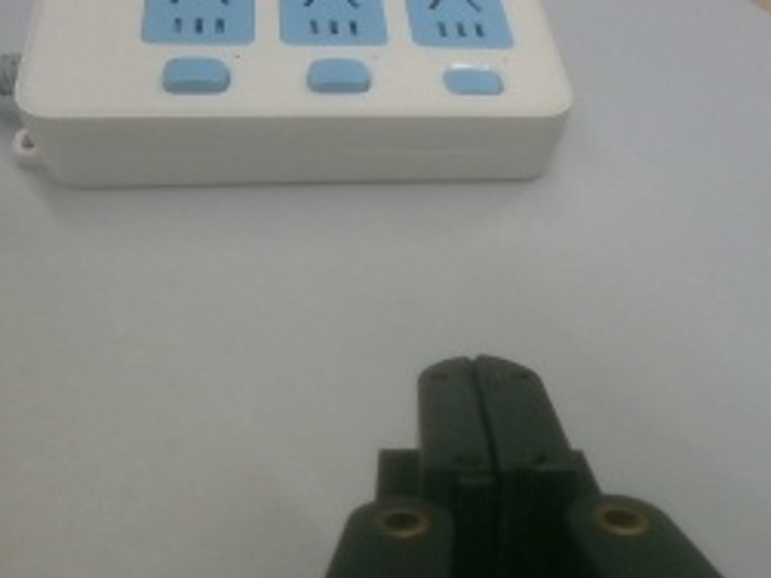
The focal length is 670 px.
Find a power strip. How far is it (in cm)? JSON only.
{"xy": [182, 90], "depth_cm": 19.4}
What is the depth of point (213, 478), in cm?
17.0
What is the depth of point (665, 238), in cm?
22.8
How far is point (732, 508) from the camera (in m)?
0.181
